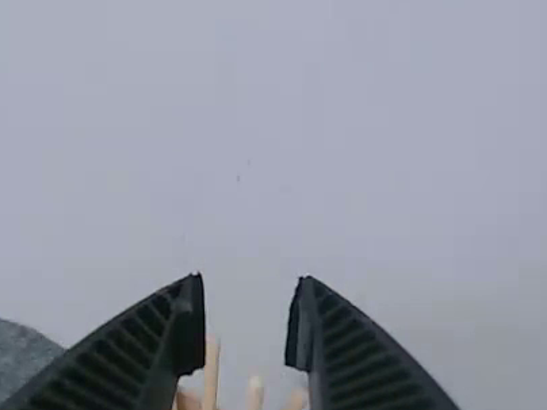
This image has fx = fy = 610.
Seen from the camera, the point at 366,37 lies at a depth of 306mm.
As for the point at 459,96 and the point at 52,10, the farther away is the point at 52,10.
Going straight from the point at 98,16 to the point at 515,58 covers 230mm.
